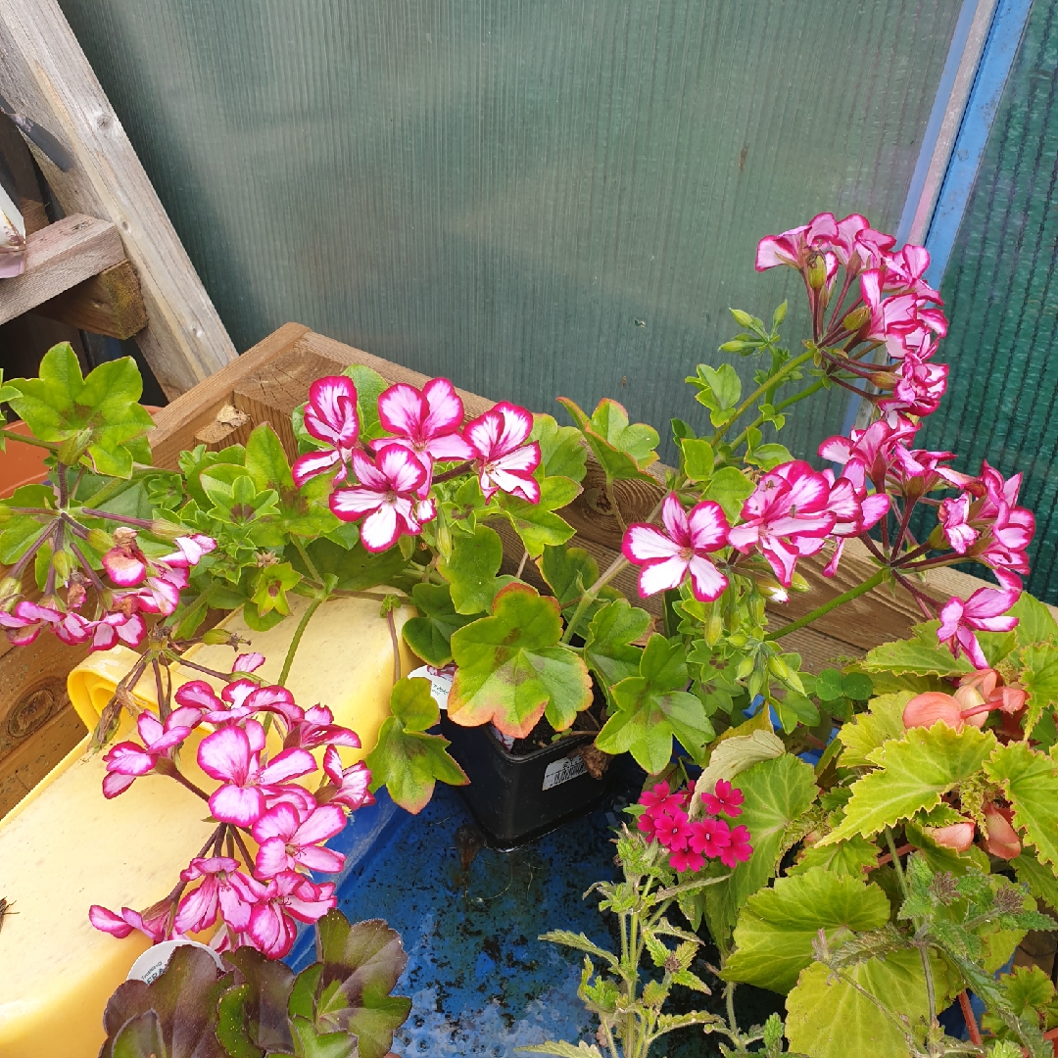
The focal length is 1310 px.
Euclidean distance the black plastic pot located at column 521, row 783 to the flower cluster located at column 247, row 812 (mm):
254
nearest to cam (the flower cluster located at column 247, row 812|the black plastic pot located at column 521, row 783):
flower cluster
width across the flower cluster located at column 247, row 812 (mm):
124
